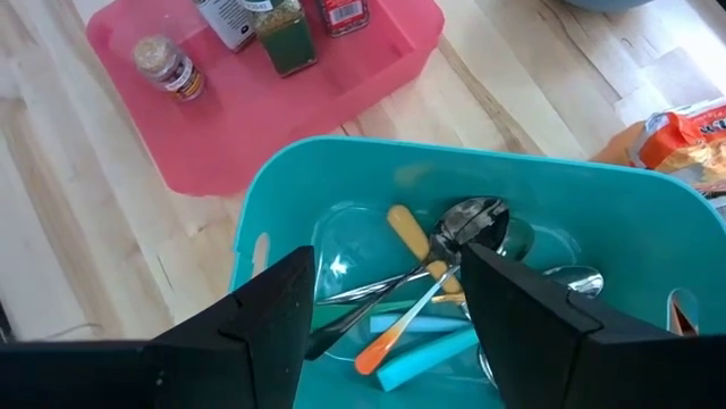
How far is the teal basket at pixel column 342, row 170 in front of your fingers, counting only the gripper's forward direction? Answer: around 16.1 centimetres
The teal basket at pixel column 342, row 170 on the left side of the tool? Answer: yes
